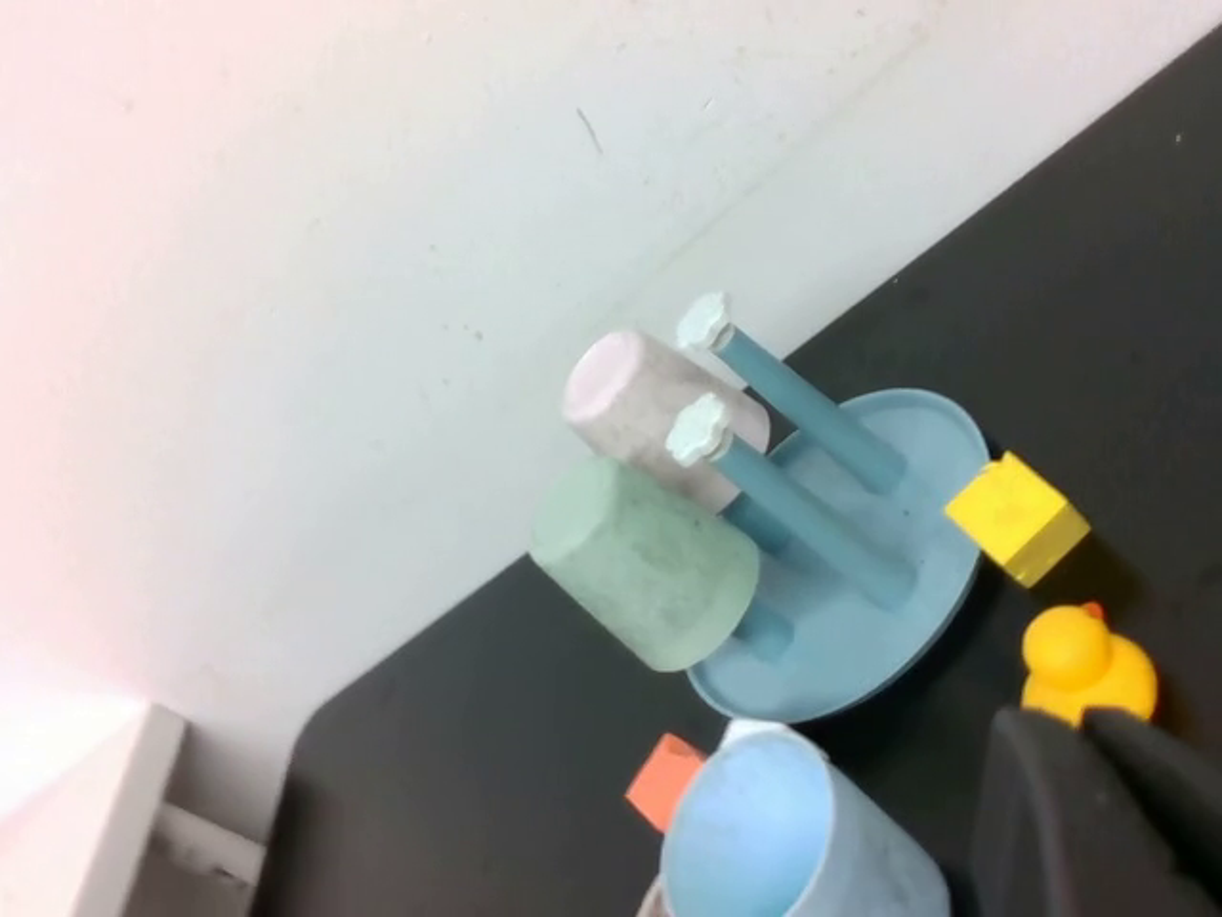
the yellow block located at (1020, 520) width across = 0.04 metres.
the yellow block located at (1020, 520) depth = 0.40 metres.
